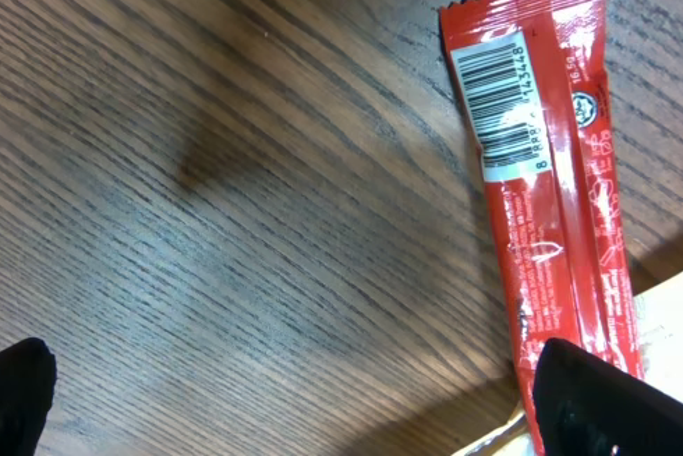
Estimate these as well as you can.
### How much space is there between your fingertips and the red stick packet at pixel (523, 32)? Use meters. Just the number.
0.090

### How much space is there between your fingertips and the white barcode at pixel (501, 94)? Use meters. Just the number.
0.079

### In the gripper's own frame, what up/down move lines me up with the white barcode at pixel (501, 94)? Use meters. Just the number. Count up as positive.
0.050

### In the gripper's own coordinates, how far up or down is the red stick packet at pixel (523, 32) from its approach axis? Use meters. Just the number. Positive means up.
0.063

